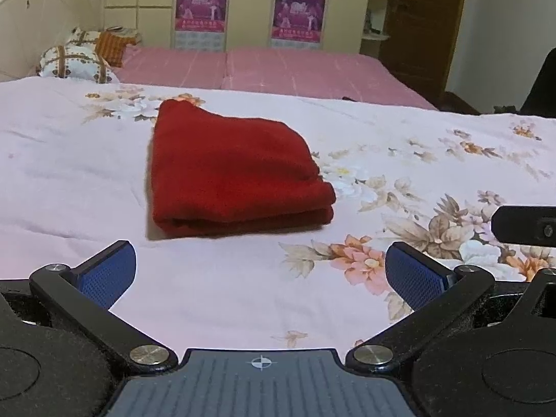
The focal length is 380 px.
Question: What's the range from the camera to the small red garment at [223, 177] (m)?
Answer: I'd estimate 0.405 m.

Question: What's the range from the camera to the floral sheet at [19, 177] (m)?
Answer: I'd estimate 0.406 m.

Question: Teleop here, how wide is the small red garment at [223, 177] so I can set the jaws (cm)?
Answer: Something like 19.9 cm.

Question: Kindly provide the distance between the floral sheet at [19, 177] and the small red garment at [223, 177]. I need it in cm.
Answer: Approximately 26.2 cm.

